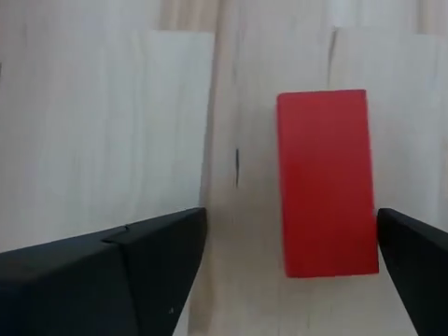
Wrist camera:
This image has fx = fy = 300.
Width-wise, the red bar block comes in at 3 cm.
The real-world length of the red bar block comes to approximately 6 cm.
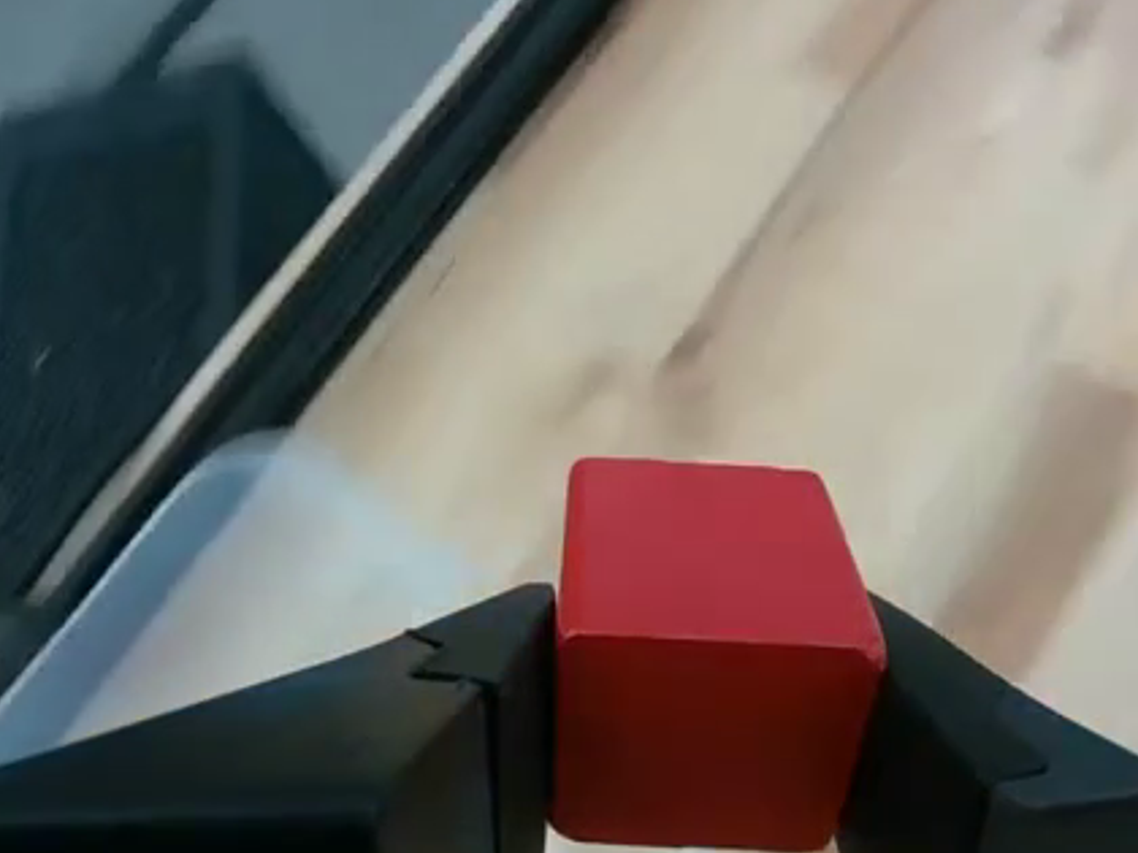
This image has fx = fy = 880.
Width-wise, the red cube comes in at 3 cm.
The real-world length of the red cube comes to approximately 4 cm.
